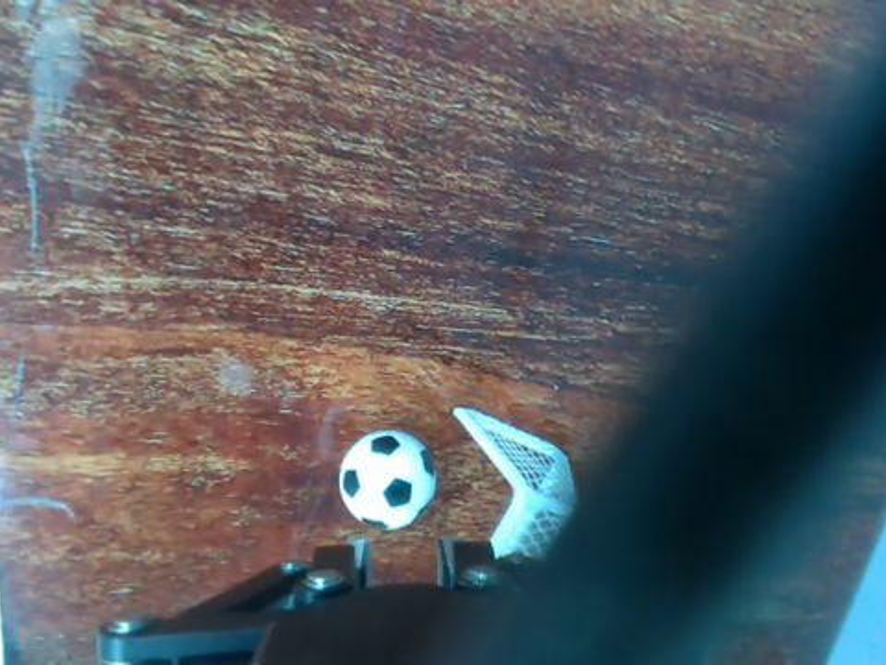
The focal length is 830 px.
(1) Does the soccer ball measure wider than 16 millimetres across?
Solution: Yes
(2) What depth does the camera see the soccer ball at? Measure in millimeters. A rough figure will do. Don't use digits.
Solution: Two hundred ninety-four millimetres
